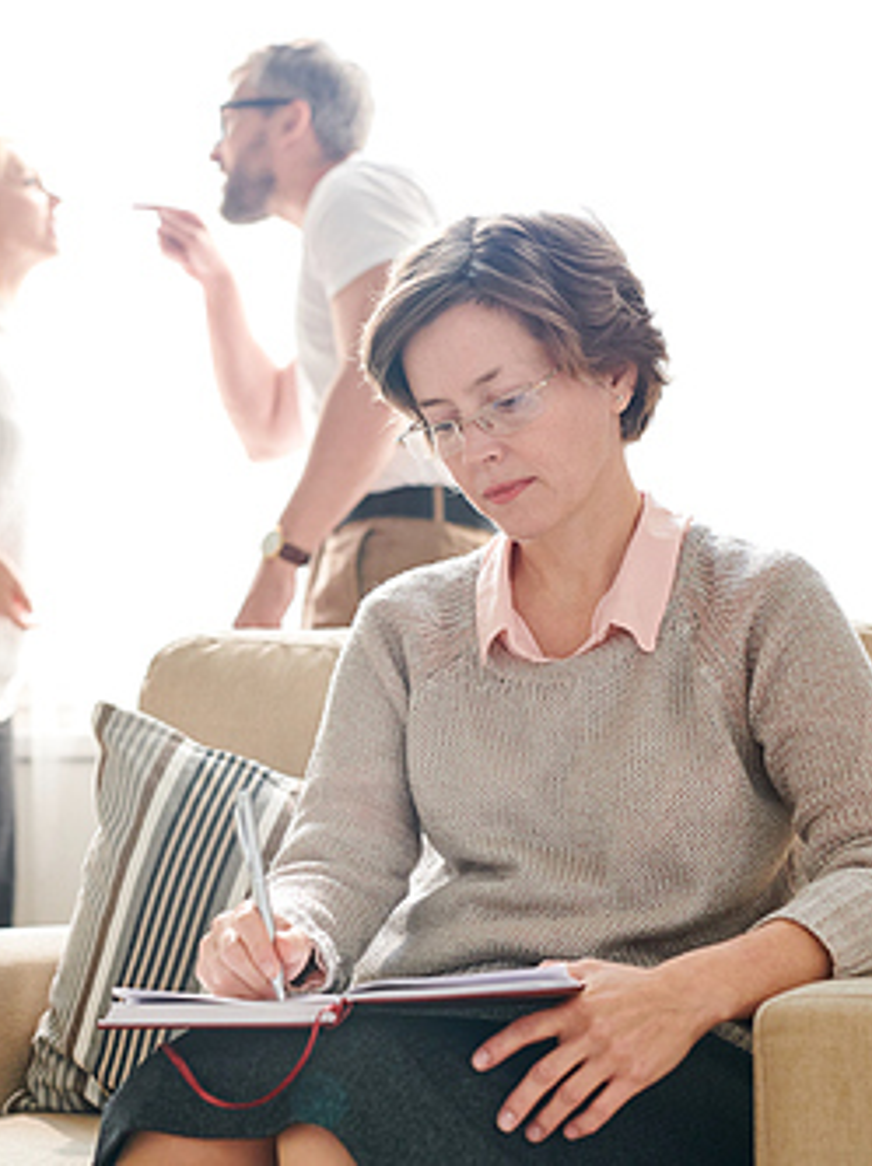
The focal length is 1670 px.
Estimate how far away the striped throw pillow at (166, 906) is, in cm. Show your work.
Edges: (146, 713), (53, 1112)
Physical size ≈ 36.3 cm
Size in pixels = sqrt((146 - 53)^2 + (1112 - 713)^2) = 410 px
Distance from the camera = focal length * physical size / size in pixels = 1670 * 36.3 / 410 = 147.9 cm
